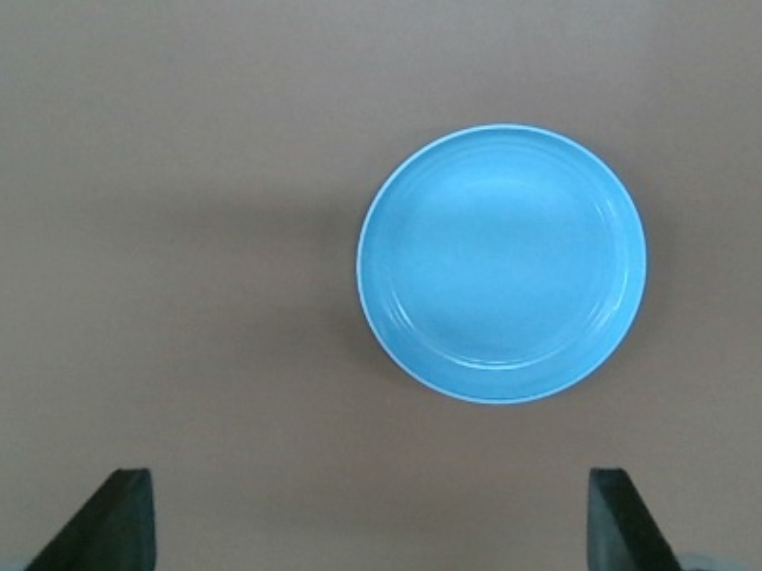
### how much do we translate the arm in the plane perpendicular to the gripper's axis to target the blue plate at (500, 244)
0.066m right; 0.004m up

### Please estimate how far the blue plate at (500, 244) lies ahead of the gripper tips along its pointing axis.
Roughly 0.359m

